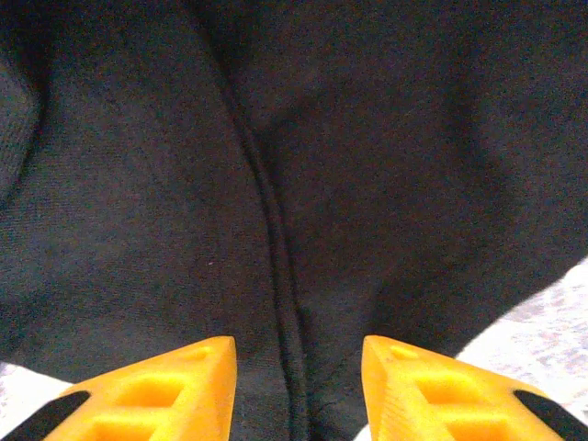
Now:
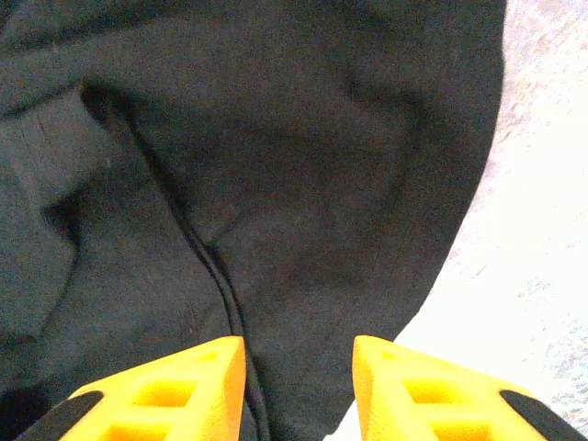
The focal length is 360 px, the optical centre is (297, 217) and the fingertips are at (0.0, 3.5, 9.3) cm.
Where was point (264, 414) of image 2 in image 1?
[303, 384]
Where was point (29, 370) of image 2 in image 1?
out of view
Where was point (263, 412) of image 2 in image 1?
[302, 381]
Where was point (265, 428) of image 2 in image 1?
[301, 402]
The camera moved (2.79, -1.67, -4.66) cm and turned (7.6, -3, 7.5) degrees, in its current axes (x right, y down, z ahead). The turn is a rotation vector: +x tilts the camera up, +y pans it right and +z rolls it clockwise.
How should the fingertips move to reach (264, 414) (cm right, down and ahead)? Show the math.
Match in image 1: (303, 384)
Lens distortion: small
With the camera's turn undone = (303, 384) rotated by (-7.6, 3, -7.5) degrees = (350, 443)
Disparity in x = 350 − 264 = 86 px
Pixels from centre = 350 − 297 = 53 px
Depth = (focal length × move right − pixels from centre × move ahead) / disparity = (360 × 2.79 − 53 × (-4.66)) / 86 = (1004.4 − (-246.98)) / 86 = 1251.38 / 86 = 14.6 cm
Right of the camera = (x − centre x) × depth / focal length = (264 − 297) × 14.6 / 360 = -1.3 cm
Down from the camera = (y − centre y) × depth / focal length = (414 − 217) × 14.6 / 360 = 8.0 cm
From the fingertips = (right, down, depth) − fingertips = (-1.3, 8.0, 14.6) − (0.0, 3.5, 9.3) = (-1.3, 4.5, 5.3) cm
Between the fingers? no
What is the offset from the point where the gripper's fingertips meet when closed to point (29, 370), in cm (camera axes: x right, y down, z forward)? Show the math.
Match in image 1: out of view, so can't triangulate
Estimated depth ≈ 15.9 cm
Right of the camera ≈ -12.0 cm
Down from the camera ≈ 6.8 cm
From the fingertips = (right, down, depth) − fingertips = (-12.0, 6.8, 15.9) − (0.0, 3.5, 9.3) = (-12.0, 3.3, 6.6) cm
Between the fingers? no
